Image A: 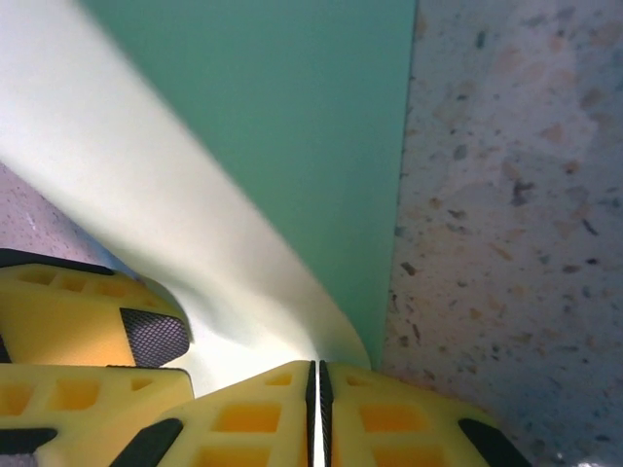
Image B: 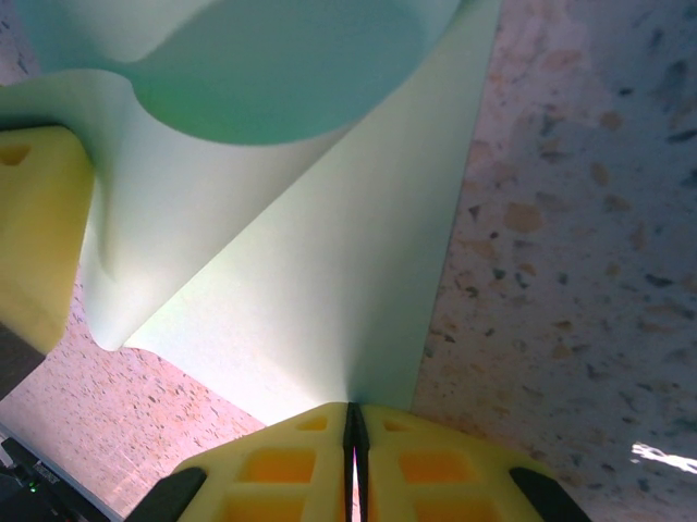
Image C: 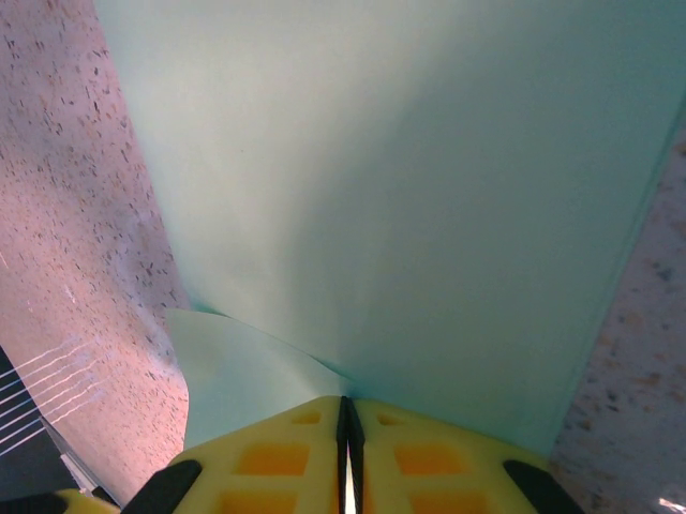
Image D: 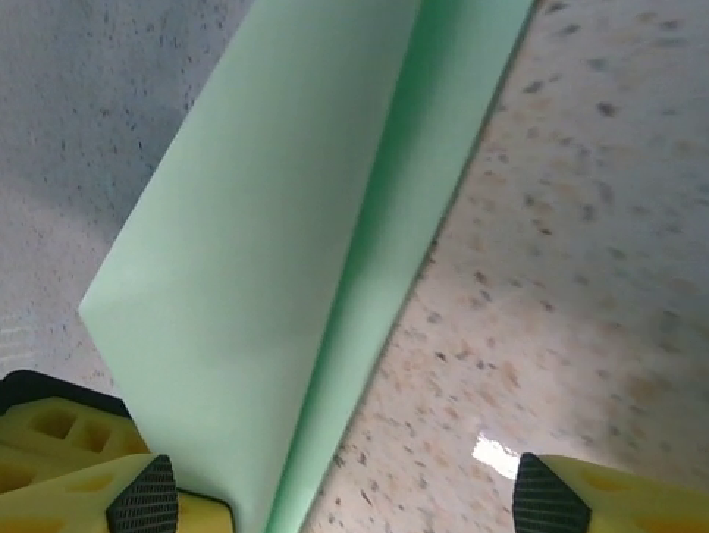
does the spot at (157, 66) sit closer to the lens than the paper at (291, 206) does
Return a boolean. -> false
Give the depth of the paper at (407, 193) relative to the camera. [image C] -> 0.061 m
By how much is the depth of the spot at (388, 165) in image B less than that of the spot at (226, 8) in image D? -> 0.110 m
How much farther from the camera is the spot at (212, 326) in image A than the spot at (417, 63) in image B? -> 0.076 m
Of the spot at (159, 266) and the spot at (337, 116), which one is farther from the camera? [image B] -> the spot at (159, 266)
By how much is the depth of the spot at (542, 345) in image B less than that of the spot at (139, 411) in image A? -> 0.030 m
